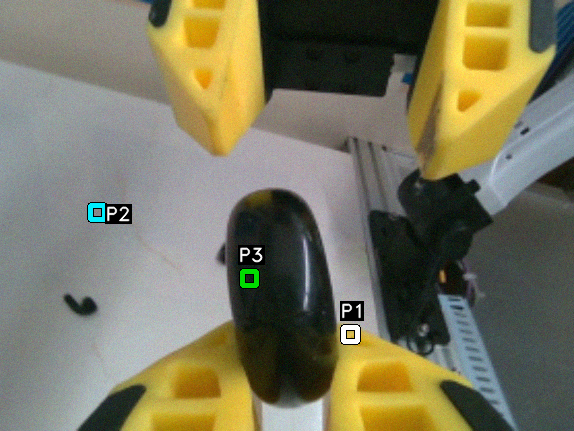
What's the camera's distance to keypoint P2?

388 mm

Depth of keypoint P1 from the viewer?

82 mm

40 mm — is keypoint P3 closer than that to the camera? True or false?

False

